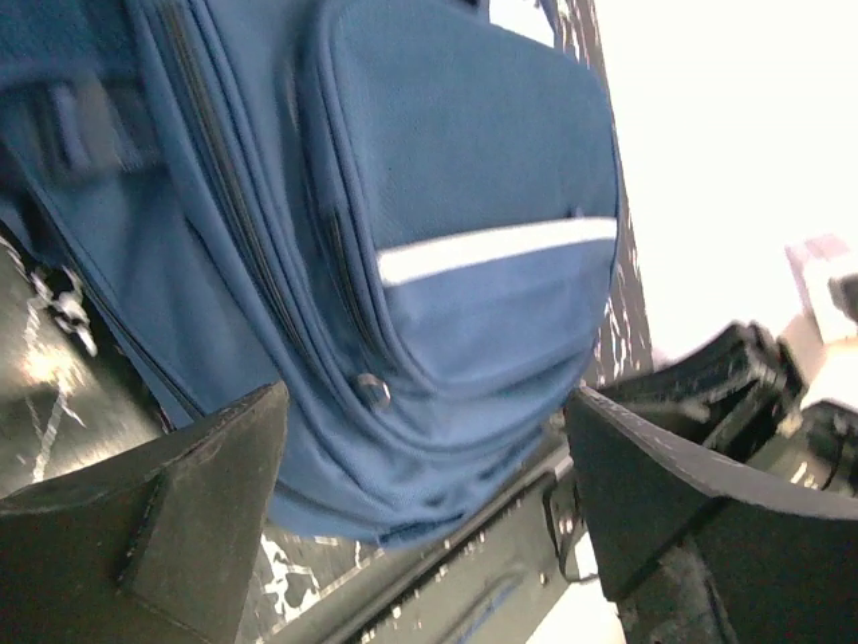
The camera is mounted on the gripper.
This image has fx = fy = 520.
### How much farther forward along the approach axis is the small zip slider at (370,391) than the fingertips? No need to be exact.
3 centimetres

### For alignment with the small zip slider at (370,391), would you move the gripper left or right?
left

